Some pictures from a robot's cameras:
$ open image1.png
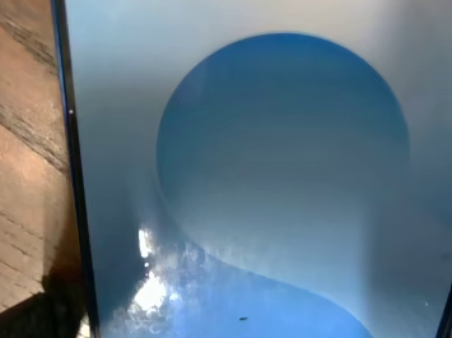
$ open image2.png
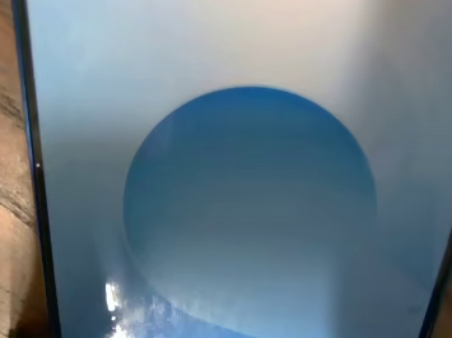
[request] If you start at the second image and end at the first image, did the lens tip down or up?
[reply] down
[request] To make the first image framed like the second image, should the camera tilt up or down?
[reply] up
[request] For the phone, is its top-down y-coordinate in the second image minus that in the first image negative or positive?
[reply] positive
